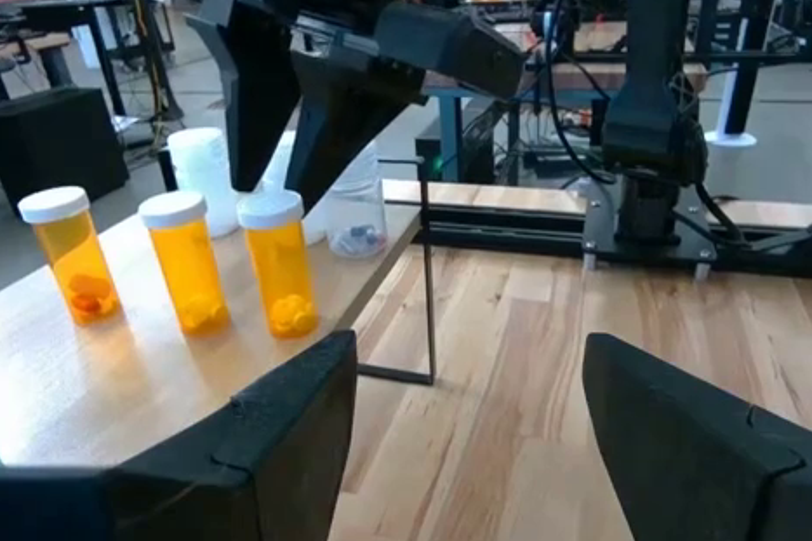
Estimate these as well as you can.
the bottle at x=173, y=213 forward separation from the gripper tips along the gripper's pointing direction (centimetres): 12.5
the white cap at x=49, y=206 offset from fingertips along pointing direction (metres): 0.138
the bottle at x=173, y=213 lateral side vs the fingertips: left
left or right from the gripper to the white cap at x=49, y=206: left
